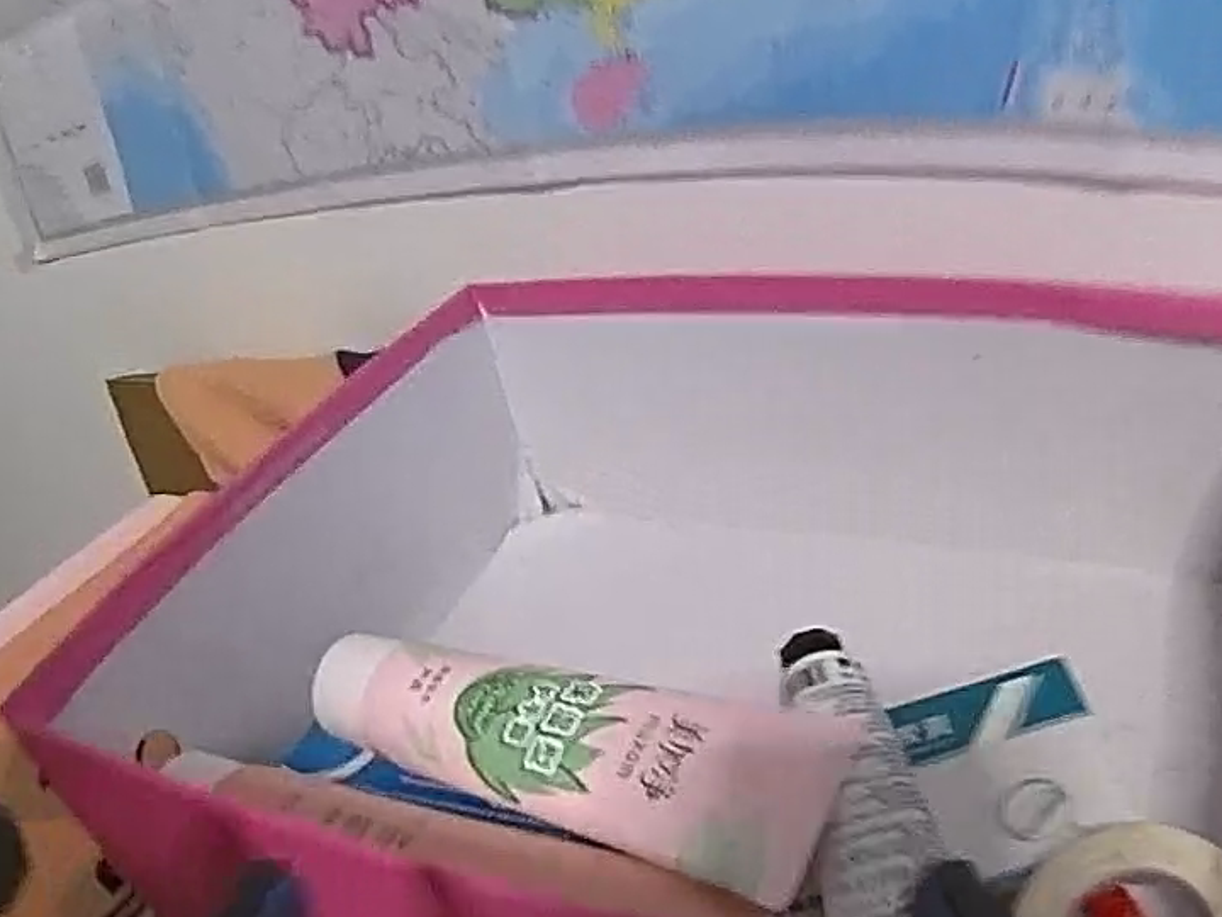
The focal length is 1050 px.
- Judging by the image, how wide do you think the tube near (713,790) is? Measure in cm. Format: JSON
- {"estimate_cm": 3.8}
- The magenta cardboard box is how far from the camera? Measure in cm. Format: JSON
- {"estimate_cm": 41.3}
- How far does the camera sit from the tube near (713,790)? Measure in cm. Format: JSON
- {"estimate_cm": 23.6}
